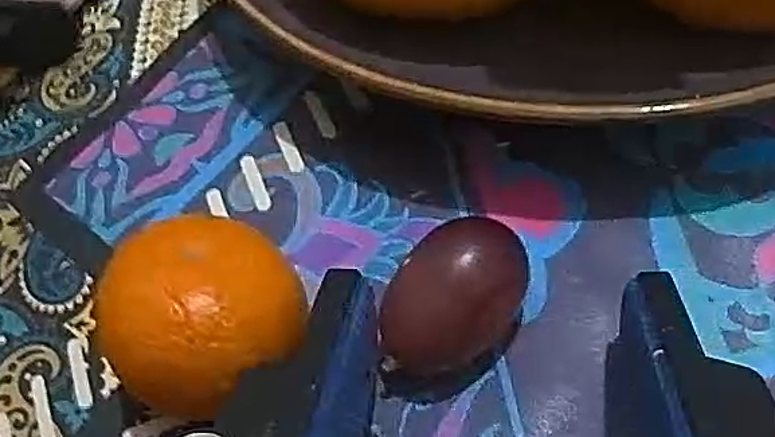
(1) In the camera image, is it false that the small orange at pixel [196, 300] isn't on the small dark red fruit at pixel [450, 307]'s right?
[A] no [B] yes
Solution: A
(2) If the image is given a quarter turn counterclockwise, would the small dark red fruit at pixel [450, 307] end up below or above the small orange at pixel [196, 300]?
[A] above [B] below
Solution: A
